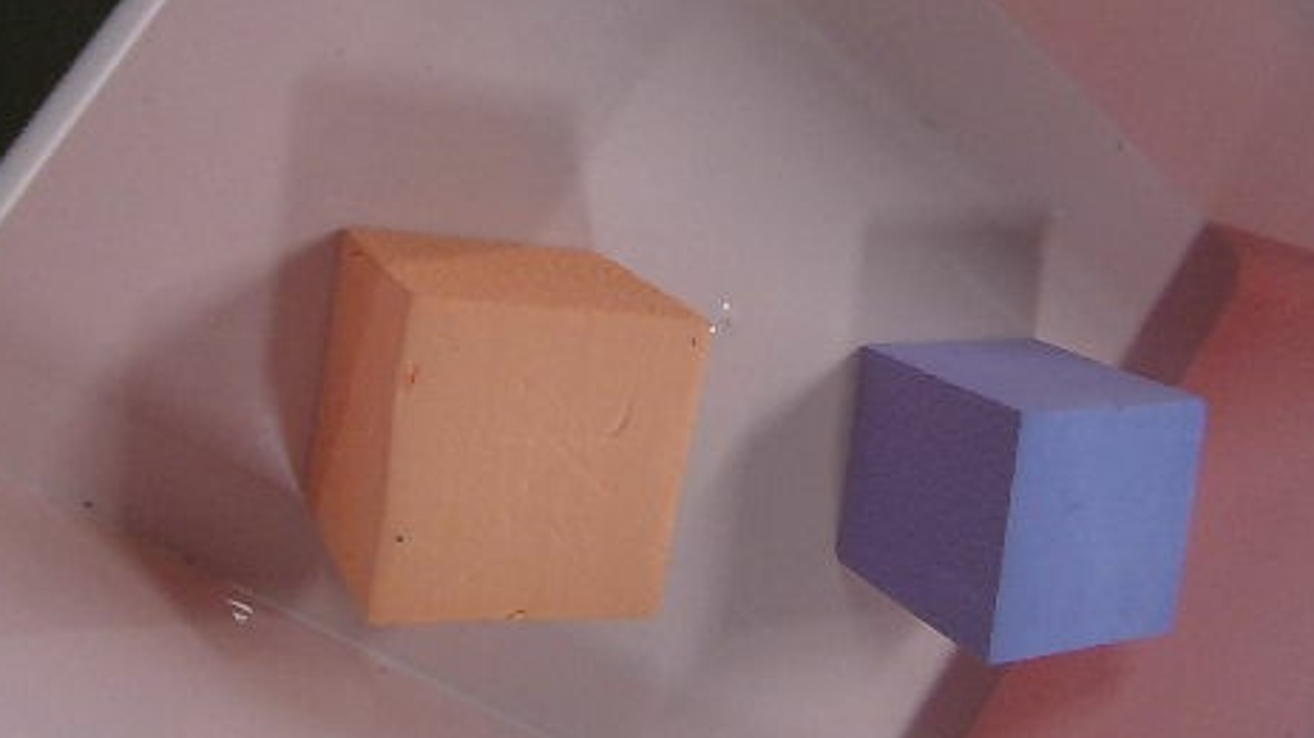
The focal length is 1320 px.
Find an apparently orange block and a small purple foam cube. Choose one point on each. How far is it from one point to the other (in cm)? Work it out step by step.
Apparently orange block: at (512, 384), depth ≈ 24.3 cm
Small purple foam cube: at (1023, 472), depth ≈ 29.8 cm
Gap across the image ≈ 11.3 cm
Depth gap = 29.8 − 24.3 = 5.5 cm
Distance = √(gap across the image² + depth gap²) = √(11.3² + 5.5²) = 12.6 cm
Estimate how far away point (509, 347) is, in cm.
24.2
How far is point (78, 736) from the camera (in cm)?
19.9
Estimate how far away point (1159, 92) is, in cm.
34.3
